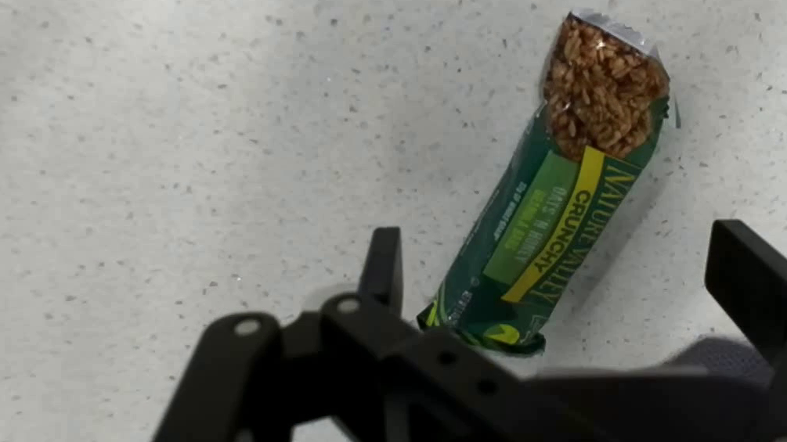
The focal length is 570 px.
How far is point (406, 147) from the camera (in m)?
0.209
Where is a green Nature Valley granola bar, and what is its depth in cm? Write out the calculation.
Position in the image: (590, 136)
Edges: (507, 169), (610, 219)
Apparent size = sqrt((610 - 507)^2 + (219 - 169)^2) = 114 px
Real size ≈ 4.1 cm
Distance from the camera = focal length * real size / apparent size = 570 * 4.1 / 114 = 20.5 cm
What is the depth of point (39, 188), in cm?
19.7
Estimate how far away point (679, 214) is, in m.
0.238
